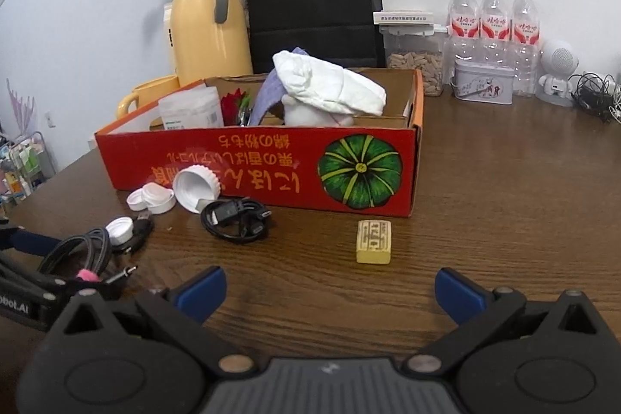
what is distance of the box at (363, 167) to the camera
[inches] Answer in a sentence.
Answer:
The depth of the box at (363, 167) is 8.6 inches.
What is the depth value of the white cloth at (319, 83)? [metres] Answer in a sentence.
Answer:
From where the picture was taken, the white cloth at (319, 83) is about 0.264 metres away.
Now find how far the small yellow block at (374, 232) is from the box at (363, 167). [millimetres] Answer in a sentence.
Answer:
Measured point to point, the box at (363, 167) and the small yellow block at (374, 232) are 45 millimetres apart.
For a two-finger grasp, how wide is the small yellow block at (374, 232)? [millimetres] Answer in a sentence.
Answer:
The estimated width of the small yellow block at (374, 232) is 22 millimetres.
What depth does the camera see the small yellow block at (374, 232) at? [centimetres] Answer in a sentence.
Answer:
From the lens, the small yellow block at (374, 232) is about 20.7 centimetres away.
